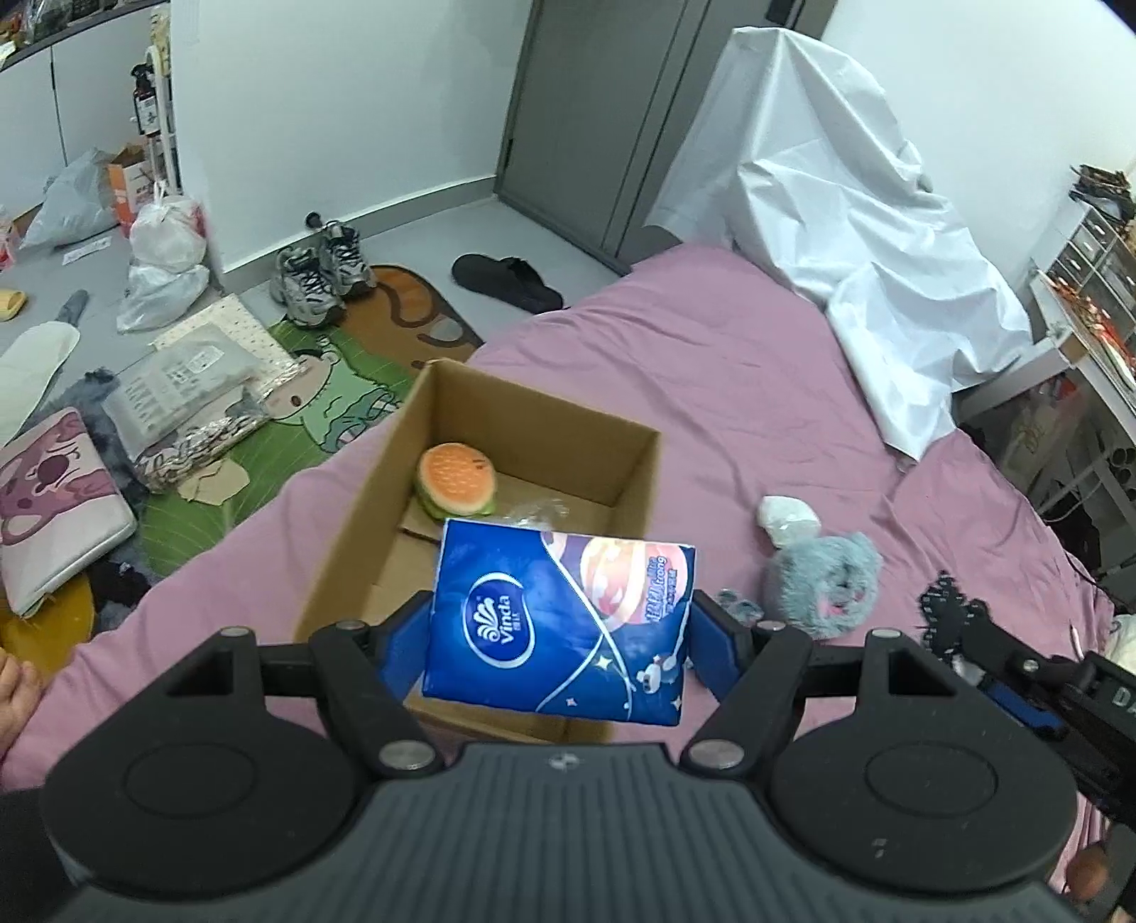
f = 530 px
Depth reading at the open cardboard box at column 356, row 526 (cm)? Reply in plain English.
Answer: The open cardboard box at column 356, row 526 is at a depth of 26.1 centimeters.
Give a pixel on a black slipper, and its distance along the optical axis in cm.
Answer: column 508, row 281, 117.6 centimeters
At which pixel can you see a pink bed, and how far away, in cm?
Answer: column 711, row 370, 50.8 centimeters
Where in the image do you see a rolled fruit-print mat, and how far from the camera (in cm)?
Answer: This image doesn't seem to have a rolled fruit-print mat in it.
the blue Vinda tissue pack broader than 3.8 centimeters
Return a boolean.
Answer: True
